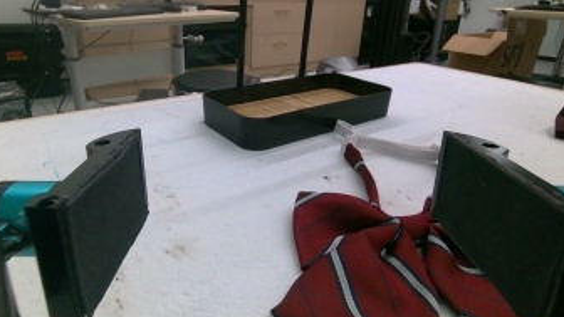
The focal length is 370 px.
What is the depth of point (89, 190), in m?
0.070
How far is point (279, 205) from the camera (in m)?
0.244
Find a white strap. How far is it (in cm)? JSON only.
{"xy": [425, 153], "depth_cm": 31.4}
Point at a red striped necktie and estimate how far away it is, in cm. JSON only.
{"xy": [368, 287], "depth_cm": 16.7}
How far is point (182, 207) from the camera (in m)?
0.239
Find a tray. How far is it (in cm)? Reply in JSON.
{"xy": [254, 119], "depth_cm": 30.9}
